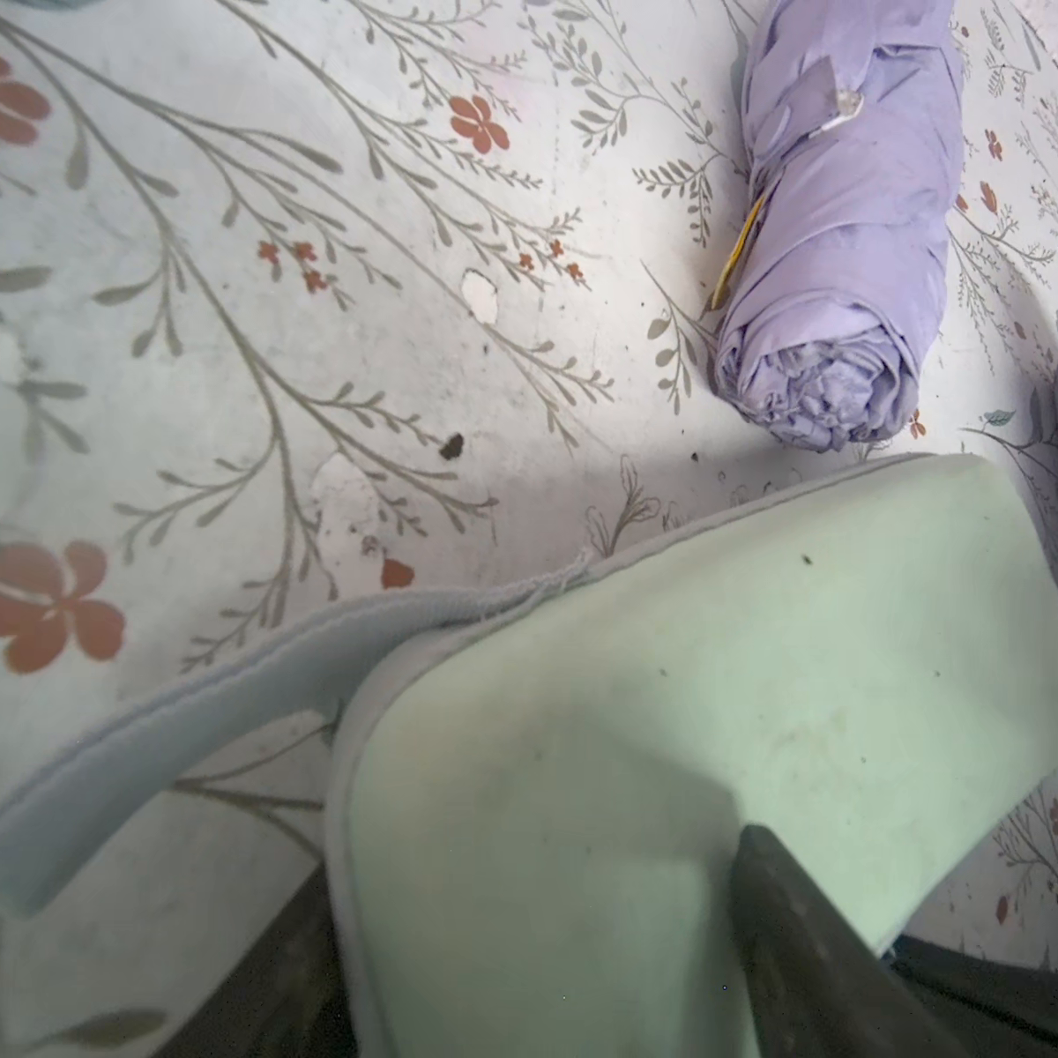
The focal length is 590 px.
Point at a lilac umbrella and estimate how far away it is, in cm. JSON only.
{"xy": [851, 82], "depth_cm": 15.0}
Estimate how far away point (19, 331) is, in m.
0.09
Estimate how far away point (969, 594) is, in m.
0.13
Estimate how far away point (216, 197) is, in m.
0.10
